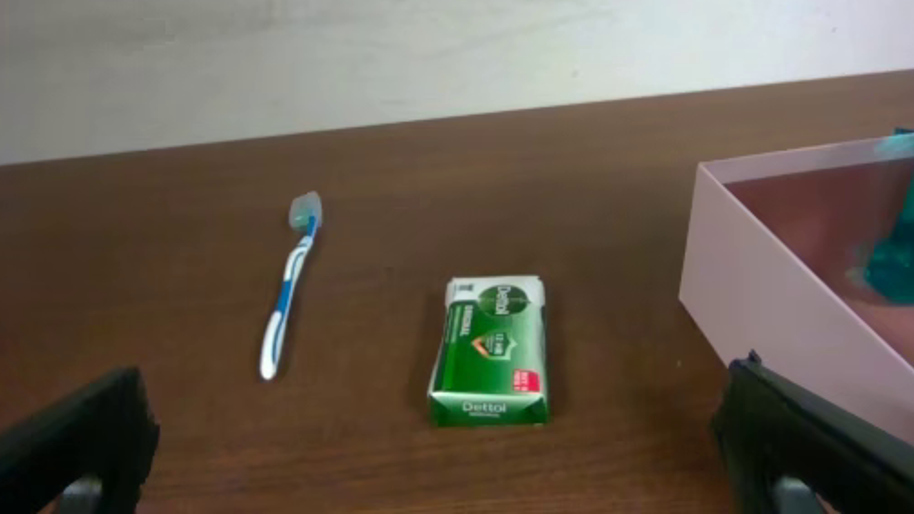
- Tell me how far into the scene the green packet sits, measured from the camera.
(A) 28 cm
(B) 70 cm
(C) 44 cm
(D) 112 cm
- (A) 28 cm
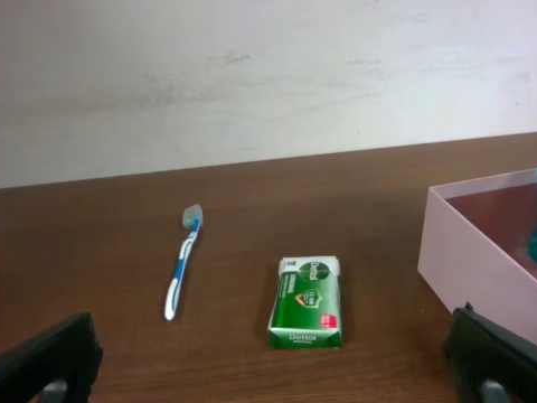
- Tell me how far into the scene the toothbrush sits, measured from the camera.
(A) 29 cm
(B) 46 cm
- (B) 46 cm
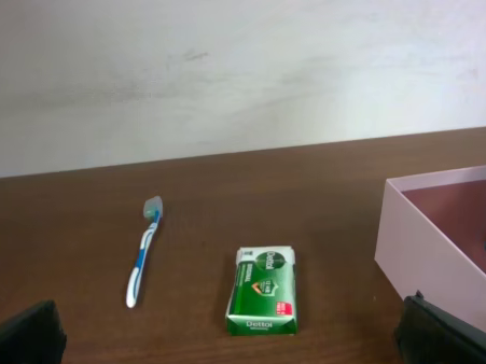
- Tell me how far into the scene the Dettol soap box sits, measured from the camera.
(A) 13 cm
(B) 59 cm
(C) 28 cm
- (C) 28 cm
